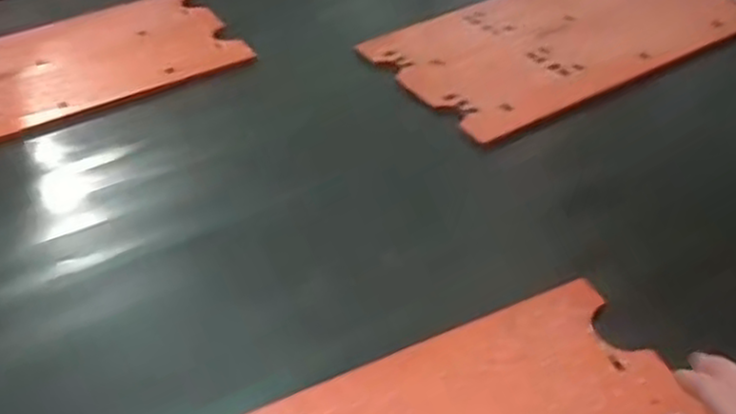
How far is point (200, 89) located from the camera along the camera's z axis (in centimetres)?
85.7

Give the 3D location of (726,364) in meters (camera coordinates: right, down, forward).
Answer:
(0.211, 0.093, 0.394)

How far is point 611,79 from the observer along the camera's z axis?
751 millimetres

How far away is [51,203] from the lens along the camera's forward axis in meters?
0.764

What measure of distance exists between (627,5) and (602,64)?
0.161 metres

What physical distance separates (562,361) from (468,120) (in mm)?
318

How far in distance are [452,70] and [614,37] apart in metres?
0.197

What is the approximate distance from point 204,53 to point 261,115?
0.125 m

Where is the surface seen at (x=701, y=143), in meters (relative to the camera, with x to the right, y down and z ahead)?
(0.399, -0.075, 0.817)

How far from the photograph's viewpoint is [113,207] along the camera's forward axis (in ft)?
2.536

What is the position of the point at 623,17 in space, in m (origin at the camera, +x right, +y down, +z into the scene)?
(0.316, -0.232, 0.859)

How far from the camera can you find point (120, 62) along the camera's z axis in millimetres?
891

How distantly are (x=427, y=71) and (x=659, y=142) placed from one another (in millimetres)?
265

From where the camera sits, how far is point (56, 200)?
76.7cm

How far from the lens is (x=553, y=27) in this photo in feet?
2.815

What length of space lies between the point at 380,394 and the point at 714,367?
0.215 m

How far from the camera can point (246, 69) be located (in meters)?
0.875

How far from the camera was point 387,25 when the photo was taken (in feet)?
8.863
